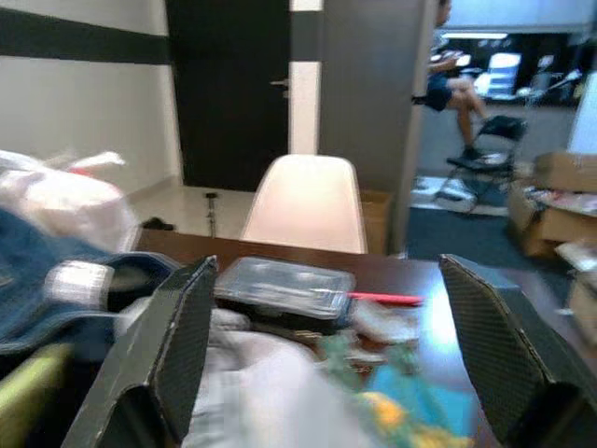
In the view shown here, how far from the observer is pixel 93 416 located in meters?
0.065

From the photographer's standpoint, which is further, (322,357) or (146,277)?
(322,357)

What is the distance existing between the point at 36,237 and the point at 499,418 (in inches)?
13.17

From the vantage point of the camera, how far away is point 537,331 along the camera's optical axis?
0.245 ft

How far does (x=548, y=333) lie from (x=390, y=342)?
34.8 centimetres

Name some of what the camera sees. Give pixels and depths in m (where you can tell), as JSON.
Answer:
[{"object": "white chair", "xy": [308, 200], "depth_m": 1.015}, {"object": "clear plastic box", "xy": [284, 285]}]

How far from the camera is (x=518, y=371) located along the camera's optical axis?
74 mm

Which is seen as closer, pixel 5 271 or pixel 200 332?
pixel 200 332

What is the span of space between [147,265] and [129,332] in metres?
0.184

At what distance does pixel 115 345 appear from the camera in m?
0.074

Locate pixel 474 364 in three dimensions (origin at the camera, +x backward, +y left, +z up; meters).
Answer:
(-0.091, -0.042, -0.036)

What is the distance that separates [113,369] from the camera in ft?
0.226

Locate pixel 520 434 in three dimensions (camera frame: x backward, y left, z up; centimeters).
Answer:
(-7.3, -4.3, -4.2)

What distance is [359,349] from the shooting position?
0.396 m

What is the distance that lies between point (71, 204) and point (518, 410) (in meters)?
0.499

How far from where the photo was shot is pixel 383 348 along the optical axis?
0.397 meters

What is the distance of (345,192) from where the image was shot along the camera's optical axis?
1.001 meters
